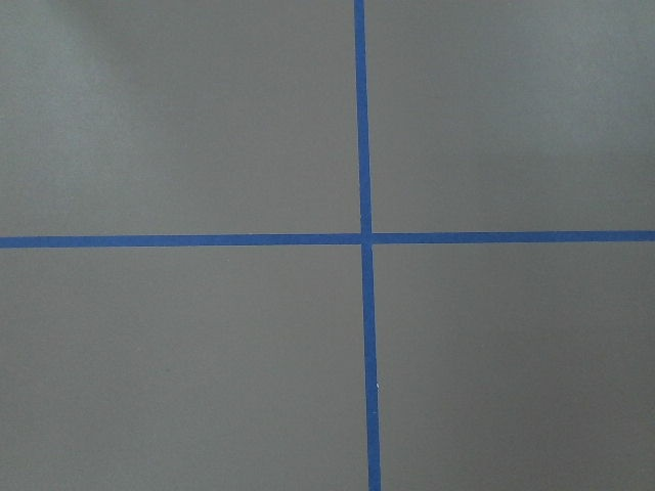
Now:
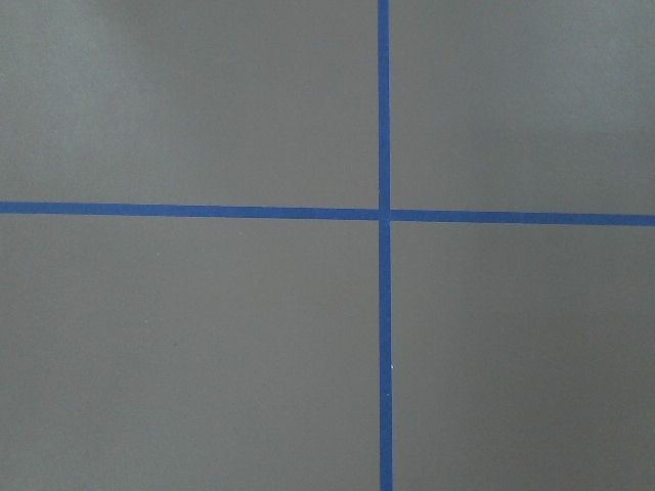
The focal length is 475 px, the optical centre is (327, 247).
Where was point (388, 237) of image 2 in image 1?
[371, 260]
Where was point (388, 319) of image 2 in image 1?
[373, 339]
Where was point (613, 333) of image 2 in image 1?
[592, 346]
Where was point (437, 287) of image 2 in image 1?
[419, 307]
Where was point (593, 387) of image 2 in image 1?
[574, 399]
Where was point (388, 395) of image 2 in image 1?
[375, 413]
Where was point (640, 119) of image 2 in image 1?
[609, 138]
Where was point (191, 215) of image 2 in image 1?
[182, 244]
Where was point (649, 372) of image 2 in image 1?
[628, 383]
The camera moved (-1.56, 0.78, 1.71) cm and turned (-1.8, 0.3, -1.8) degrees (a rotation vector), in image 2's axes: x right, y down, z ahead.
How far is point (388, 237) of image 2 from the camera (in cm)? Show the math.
Same point in image 1: (371, 260)
Lens distortion: small
Without the rotation = (371, 260) rotated by (1.8, -0.3, 1.8) degrees = (368, 246)
Disparity in x = 368 - 388 = -20 px
Pixels from centre = 368 - 327 = 41 px
Depth = (focal length * move right - pixels from centre * move ahead) / disparity = (475 * (-1.56) - 41 * 1.71) / (-20) = (-741 - 70.11) / (-20) = -811.11 / (-20) = 40.6 cm
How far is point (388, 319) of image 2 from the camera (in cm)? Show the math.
Same point in image 1: (373, 339)
Lens distortion: small
Without the rotation = (373, 339) rotated by (1.8, -0.3, 1.8) degrees = (368, 325)
Disparity in x = 368 - 388 = -20 px
Pixels from centre = 368 - 327 = 41 px
Depth = (focal length * move right - pixels from centre * move ahead) / disparity = (475 * (-1.56) - 41 * 1.71) / (-20) = (-741 - 70.11) / (-20) = -811.11 / (-20) = 40.6 cm
